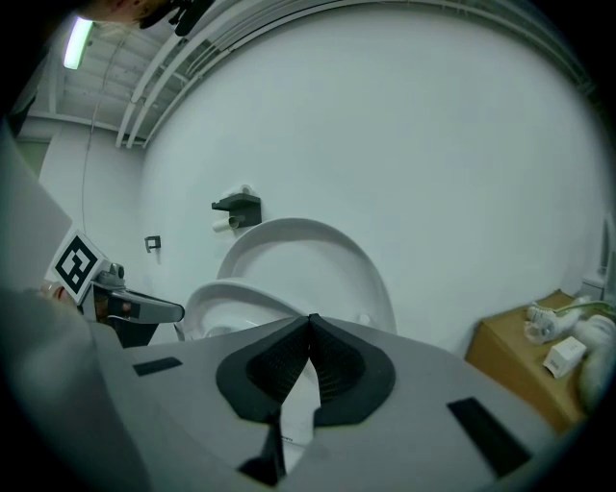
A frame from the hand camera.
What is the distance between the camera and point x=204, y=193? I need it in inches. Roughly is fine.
~25 inches
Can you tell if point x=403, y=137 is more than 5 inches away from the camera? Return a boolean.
True
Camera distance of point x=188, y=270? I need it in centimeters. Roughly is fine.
~73 centimeters
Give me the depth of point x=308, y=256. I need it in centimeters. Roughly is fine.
~25 centimeters
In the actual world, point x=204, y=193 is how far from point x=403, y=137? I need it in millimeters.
~860 millimeters
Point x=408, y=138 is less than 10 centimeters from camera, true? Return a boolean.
False
